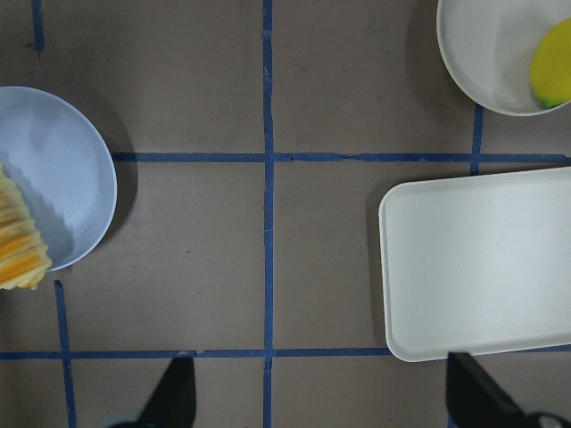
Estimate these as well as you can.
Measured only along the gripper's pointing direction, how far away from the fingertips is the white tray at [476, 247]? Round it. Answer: Close to 33 centimeters.
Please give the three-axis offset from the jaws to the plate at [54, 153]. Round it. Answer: 27 centimeters left, 10 centimeters up and 31 centimeters forward to get there.
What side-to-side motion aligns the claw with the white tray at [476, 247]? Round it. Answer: My estimate is 21 centimeters right.
